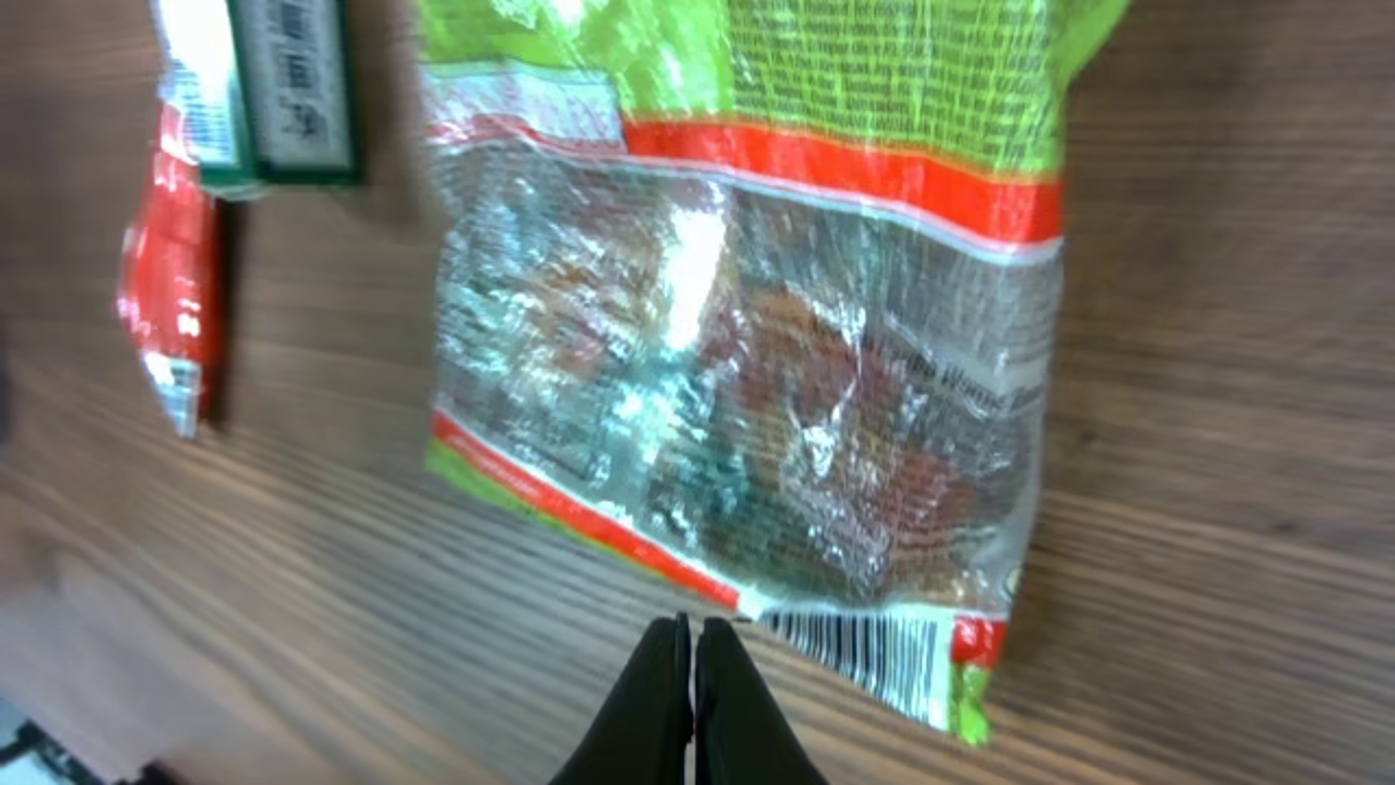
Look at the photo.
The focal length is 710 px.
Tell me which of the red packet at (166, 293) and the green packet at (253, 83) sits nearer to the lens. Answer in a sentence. It's the green packet.
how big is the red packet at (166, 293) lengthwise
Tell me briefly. Approximately 0.108 m.
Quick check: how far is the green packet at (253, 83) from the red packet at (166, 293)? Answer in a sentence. My estimate is 0.103 m.
